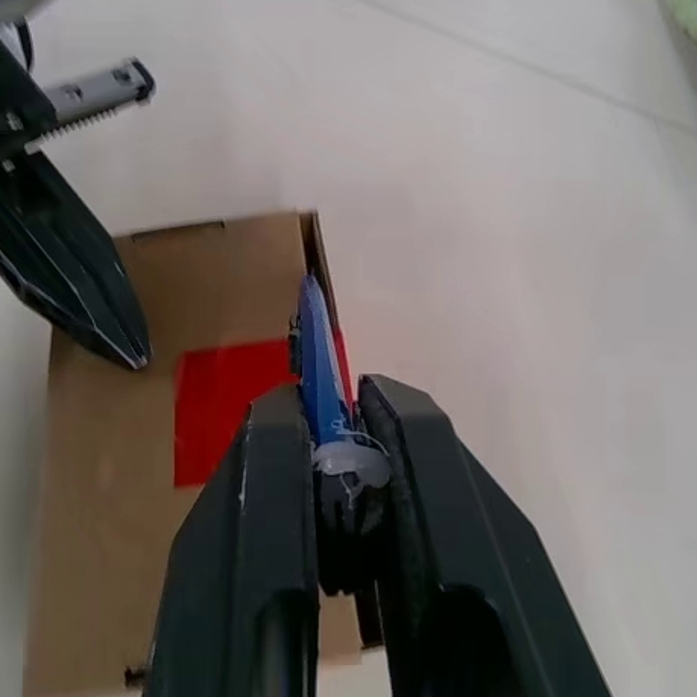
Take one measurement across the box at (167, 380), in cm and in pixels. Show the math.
Physical size ≈ 14.7 cm
Endpoints: (29, 623), (260, 217)
Size in pixels = √((260 − 29)² + (623 − 217)²) = 467 px
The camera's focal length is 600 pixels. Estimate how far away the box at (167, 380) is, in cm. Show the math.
Distance from the camera = focal length × physical size ÷ size in pixels = 600 × 14.7 ÷ 467 = 18.9 cm
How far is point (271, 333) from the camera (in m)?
0.20
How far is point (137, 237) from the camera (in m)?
0.21
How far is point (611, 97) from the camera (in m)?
0.30
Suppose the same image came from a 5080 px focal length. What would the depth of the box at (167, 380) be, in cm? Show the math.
Distance from the camera = focal length × physical size ÷ size in pixels = 5080 × 14.7 ÷ 467 = 159.9 cm
